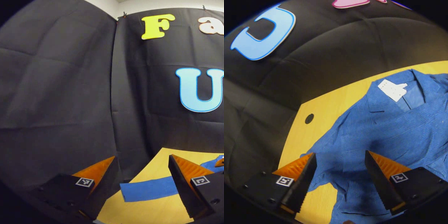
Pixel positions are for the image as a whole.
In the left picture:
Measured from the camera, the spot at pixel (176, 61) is 58.5cm away.
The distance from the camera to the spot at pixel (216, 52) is 39.8cm.
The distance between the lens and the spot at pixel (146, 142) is 87.8cm.
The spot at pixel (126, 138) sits 89.2cm from the camera.
